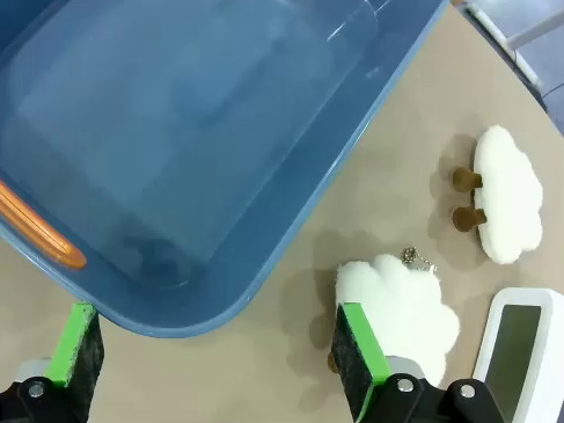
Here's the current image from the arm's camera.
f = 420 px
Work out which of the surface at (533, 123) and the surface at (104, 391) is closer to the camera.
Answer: The surface at (104, 391).
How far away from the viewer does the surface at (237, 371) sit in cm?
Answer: Around 23.6 cm.
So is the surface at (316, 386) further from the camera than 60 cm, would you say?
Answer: No.
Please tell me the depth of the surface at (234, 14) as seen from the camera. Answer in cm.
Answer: Around 25.5 cm.
